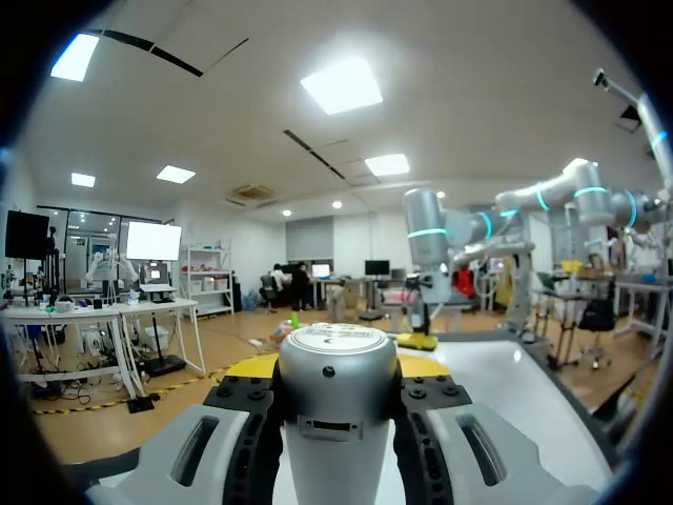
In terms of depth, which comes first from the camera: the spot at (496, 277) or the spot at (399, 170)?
Going with the spot at (399, 170).

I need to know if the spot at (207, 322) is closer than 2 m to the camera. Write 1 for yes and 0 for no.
0

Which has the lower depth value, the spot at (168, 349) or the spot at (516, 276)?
Pretty sure it's the spot at (516, 276).

